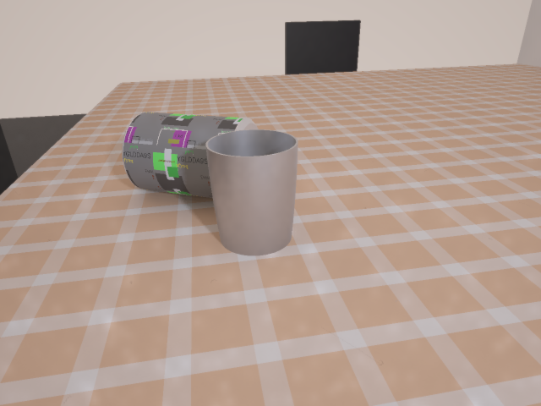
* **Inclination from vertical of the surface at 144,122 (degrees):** 65
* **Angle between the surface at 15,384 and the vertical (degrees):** 90
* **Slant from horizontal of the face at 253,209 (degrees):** 87
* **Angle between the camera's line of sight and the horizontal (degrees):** 26
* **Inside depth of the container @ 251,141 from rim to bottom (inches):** 3
